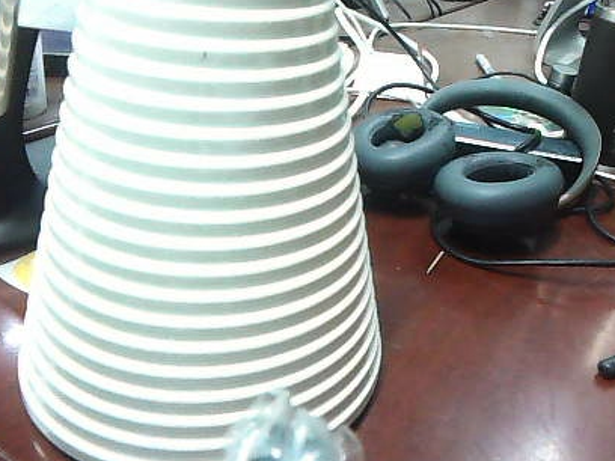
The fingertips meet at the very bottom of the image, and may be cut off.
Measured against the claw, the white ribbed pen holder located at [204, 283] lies left.
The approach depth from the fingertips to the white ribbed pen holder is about 130 mm.
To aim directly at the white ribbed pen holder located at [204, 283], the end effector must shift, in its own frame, down.
